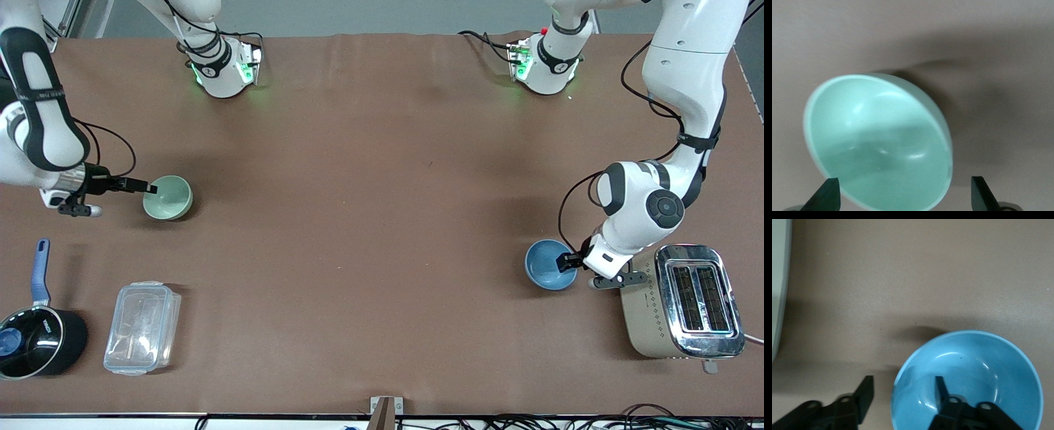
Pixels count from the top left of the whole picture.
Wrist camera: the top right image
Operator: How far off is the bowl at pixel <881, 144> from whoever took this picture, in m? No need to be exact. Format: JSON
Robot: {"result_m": 0.24}
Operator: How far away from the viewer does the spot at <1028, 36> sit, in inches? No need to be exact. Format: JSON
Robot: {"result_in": 6}
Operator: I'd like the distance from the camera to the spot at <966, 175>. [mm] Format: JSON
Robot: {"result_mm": 230}
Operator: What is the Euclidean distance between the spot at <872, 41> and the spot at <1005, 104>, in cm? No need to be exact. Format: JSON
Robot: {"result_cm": 13}
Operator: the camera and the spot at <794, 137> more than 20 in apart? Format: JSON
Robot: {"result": false}
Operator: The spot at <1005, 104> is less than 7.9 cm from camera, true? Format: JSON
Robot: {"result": false}
